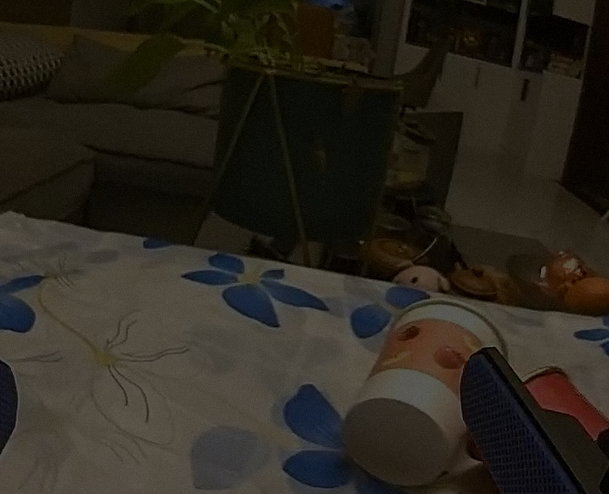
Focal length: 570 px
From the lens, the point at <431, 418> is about 0.22 metres away.
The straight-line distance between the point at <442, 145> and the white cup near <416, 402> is 1.90 metres.
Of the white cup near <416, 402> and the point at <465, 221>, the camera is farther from the point at <465, 221>.
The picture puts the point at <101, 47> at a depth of 1.79 metres.
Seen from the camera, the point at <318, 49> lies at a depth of 2.83 metres.
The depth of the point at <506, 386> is 0.10 metres.
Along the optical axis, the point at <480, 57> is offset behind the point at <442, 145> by 2.45 metres.
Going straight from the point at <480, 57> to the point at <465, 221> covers 2.46 metres.
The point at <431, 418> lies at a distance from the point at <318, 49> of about 2.84 metres.
